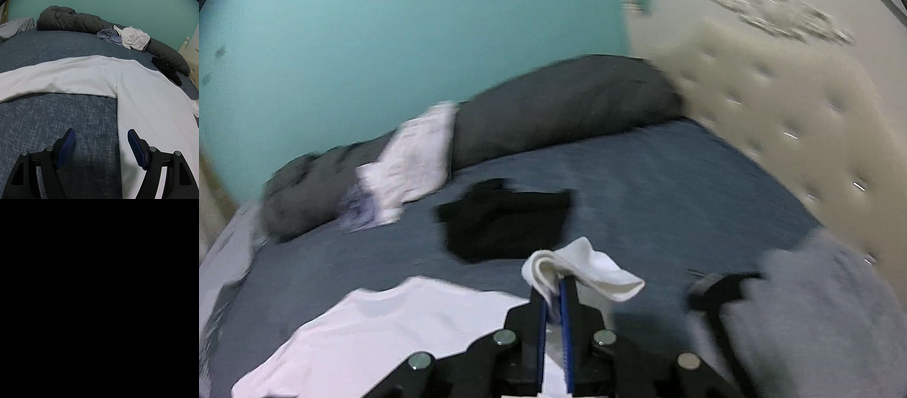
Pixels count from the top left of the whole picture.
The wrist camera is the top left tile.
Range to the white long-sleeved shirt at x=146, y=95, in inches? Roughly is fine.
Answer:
10 inches
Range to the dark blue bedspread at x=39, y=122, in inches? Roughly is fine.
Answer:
5 inches
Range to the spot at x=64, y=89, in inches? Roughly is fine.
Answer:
7 inches
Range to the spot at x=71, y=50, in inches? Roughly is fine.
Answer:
13 inches
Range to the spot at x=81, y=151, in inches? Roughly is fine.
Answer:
5 inches
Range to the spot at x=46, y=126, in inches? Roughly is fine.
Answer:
5 inches
